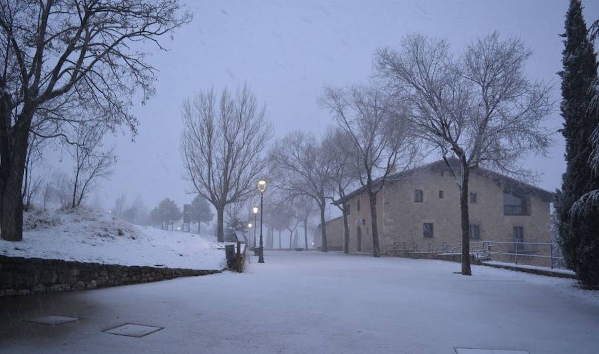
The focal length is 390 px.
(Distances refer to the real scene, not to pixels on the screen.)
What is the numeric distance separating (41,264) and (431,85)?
45.6ft

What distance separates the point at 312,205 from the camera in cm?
5041

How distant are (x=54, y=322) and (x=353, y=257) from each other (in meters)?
22.2

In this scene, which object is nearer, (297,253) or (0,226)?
(0,226)

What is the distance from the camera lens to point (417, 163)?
25.8 meters

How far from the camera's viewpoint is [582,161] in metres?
9.91

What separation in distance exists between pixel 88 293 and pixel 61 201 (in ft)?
93.2

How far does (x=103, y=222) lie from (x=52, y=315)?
918 cm

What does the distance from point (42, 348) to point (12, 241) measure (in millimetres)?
6356

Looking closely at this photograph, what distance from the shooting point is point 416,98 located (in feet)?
50.3

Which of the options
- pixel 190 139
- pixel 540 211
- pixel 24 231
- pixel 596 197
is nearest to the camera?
pixel 596 197

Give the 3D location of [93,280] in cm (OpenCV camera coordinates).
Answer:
(-480, 240, 905)

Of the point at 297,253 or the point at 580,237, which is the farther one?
the point at 297,253

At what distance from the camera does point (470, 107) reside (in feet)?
47.5

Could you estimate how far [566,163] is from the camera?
10523 mm

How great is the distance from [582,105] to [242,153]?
2160cm

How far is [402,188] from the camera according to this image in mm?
30734

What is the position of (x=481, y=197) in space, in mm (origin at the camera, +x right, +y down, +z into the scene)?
(14897, 1634, 31766)

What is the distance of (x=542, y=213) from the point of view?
32312 mm

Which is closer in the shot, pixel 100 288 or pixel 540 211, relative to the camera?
pixel 100 288

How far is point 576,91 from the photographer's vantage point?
1029 centimetres

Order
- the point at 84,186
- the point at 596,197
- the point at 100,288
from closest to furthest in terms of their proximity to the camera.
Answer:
the point at 596,197 → the point at 100,288 → the point at 84,186

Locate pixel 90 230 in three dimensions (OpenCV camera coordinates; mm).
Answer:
(-7043, 1797, 13102)
